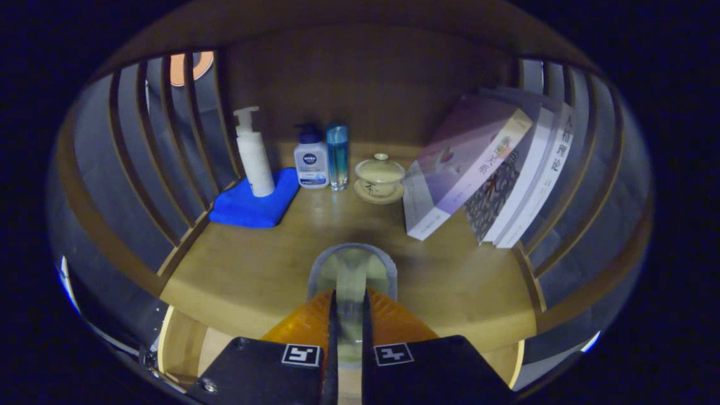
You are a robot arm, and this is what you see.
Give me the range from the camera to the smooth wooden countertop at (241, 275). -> 0.216 metres
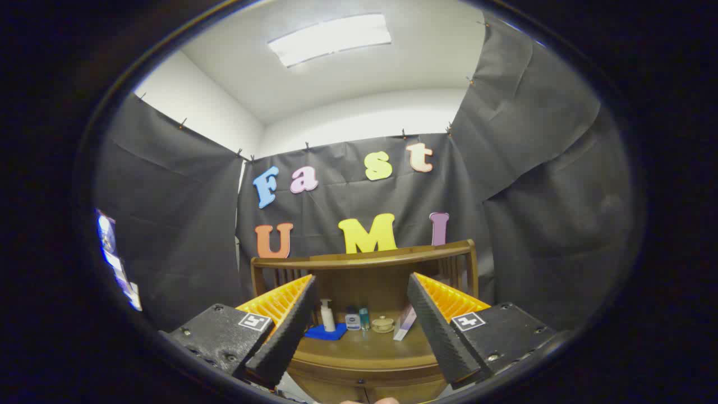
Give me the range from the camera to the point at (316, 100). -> 2.025 metres
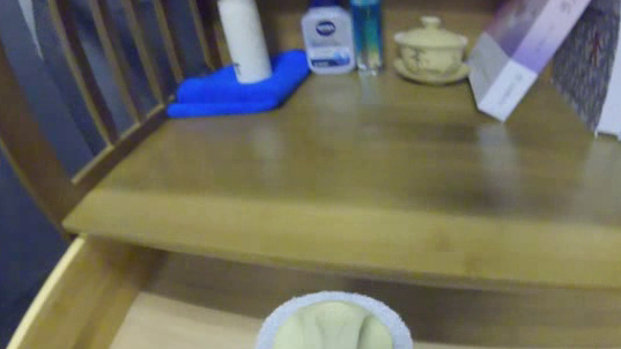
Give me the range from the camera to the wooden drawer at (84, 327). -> 0.254 metres
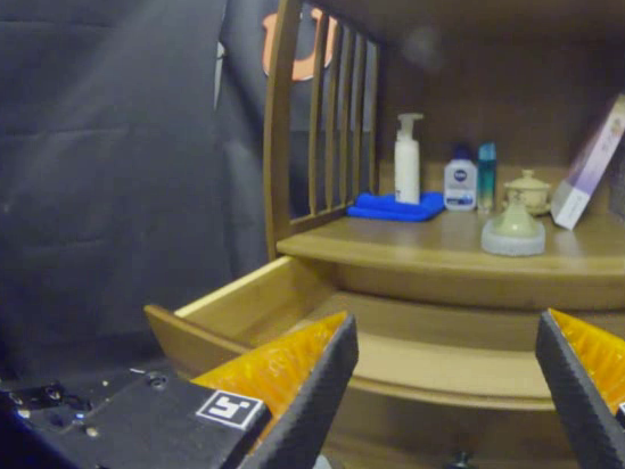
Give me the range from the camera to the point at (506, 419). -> 0.153 metres
